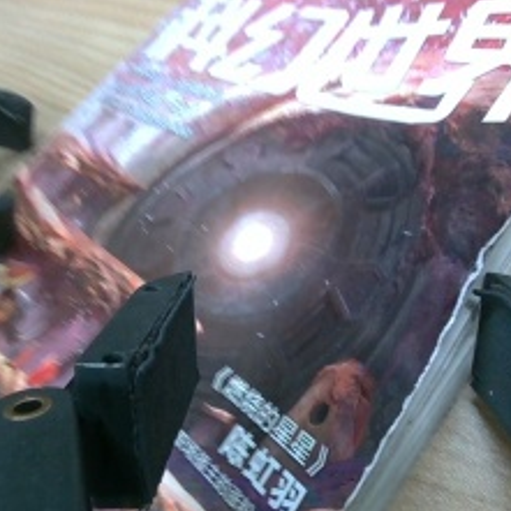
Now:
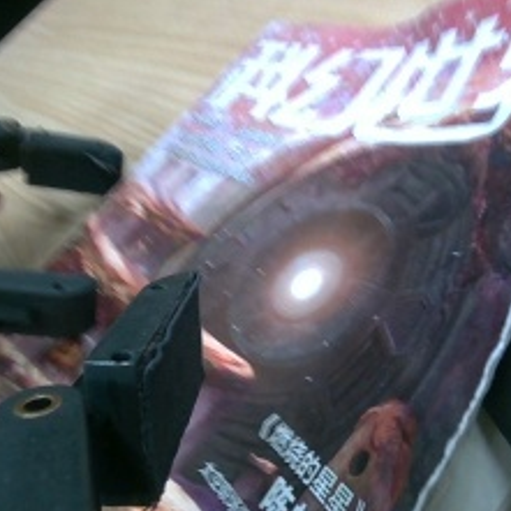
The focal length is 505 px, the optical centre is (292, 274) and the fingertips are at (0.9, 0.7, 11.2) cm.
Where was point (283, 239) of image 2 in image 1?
[226, 197]
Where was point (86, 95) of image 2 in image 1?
[7, 46]
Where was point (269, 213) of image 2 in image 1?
[210, 169]
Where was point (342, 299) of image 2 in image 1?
[291, 262]
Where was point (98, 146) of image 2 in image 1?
[4, 96]
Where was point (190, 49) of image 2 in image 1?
out of view
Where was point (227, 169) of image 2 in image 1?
[166, 122]
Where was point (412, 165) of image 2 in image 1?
[358, 137]
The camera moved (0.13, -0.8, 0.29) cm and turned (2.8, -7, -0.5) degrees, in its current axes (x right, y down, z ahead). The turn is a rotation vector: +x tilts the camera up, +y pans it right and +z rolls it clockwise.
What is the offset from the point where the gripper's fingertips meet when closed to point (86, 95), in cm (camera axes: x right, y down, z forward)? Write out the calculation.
Match in image 1: (7, 46)
Lens distortion: small, but the shift is too small to rely on once the turn is undone
Depth ≈ 30.4 cm
Right of the camera ≈ -12.5 cm
Down from the camera ≈ -10.9 cm
From the fingertips = (right, down, depth) − fingertips = (-12.5, -10.9, 30.4) − (0.9, 0.7, 11.2) = (-13.4, -11.6, 19.2) cm
Would closing now pinch that exact spot? no
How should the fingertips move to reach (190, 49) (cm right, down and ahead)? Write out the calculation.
Match in image 1: out of view, so can't triangulate
Depth ≈ 27.4 cm
Right of the camera = (x − centre x) × depth / focal length = (190 − 292) × 27.4 / 505 = -5.5 cm
Down from the camera = (y − centre y) × depth / focal length = (49 − 274) × 27.4 / 505 = -12.2 cm
From the fingertips = (right, down, depth) − fingertips = (-5.5, -12.2, 27.4) − (0.9, 0.7, 11.2) = (-6.4, -12.9, 16.2) cm
Would closing now pinch that exact spot? no
